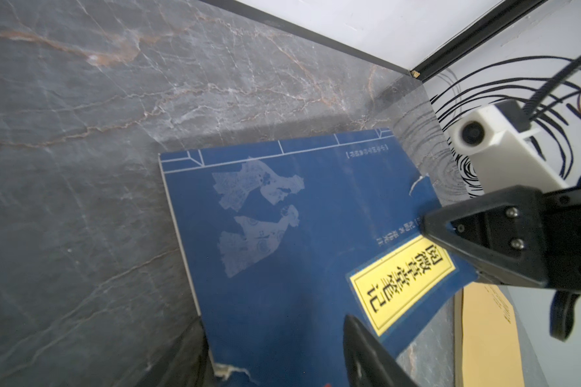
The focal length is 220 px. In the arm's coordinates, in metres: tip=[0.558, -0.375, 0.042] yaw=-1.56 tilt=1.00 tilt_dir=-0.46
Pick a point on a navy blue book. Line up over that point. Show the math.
Navy blue book: at (272, 255)
Where the gripper would land: (269, 321)
Offset right in the picture ≈ 0.002 m
Offset up in the picture ≈ 0.028 m
Picture right, in the arm's axes = (cos(yaw), sin(yaw)) = (cos(-1.56), sin(-1.56)) = (0.011, -1.000)
Picture up, in the arm's axes = (-sin(yaw), cos(yaw)) = (1.000, 0.011)
Move = offset right × picture right + offset up × picture up = 0.002 × (0.011, -1.000) + 0.028 × (1.000, 0.011) = (0.028, -0.002) m
New position = tip + move = (0.558, -0.375) + (0.028, -0.002) = (0.586, -0.377) m
Distance to move = √(0.028² + (-0.002)²) = 0.028 m
Lined up before the move (within 0.02 m)? 0.028 ≥ 0.02, so no
